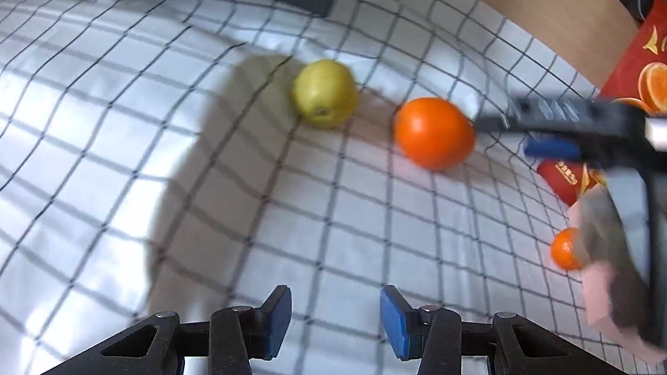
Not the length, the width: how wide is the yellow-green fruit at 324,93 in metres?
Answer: 0.058 metres
